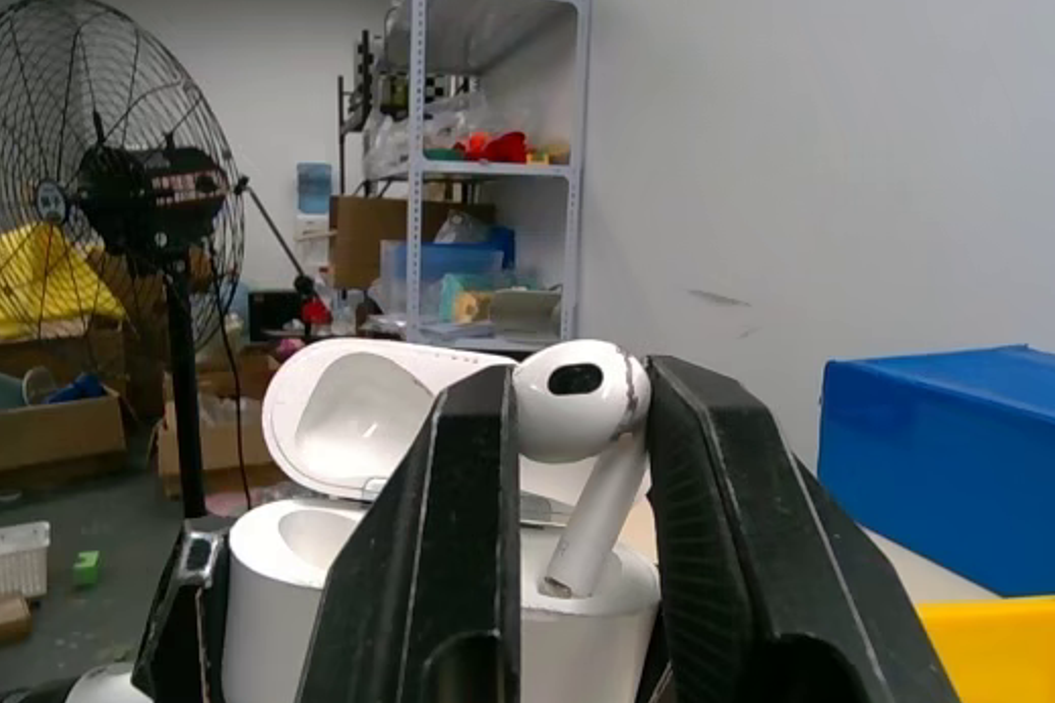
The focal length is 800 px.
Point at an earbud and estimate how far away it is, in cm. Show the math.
Position in the image: (580, 391)
Opposite edges: (582, 342), (582, 596)
Apparent size = 596 - 342 = 254 px
Physical size ≈ 3.1 cm
Distance = focal length * physical size / apparent size = 800 * 3.1 / 254 = 9.8 cm
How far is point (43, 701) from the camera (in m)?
0.244
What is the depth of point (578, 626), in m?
0.098
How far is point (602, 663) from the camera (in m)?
0.101
